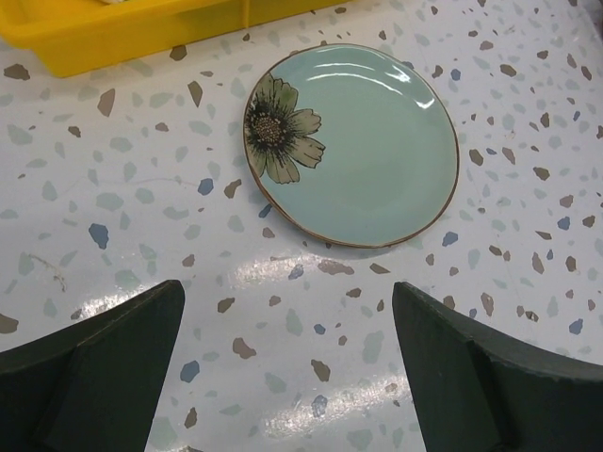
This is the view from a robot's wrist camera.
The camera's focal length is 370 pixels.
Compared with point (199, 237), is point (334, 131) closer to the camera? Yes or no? no
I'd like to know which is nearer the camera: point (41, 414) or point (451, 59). Point (41, 414).
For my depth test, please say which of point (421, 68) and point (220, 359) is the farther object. That's point (421, 68).
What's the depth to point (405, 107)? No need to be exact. I'd say 0.36 m.
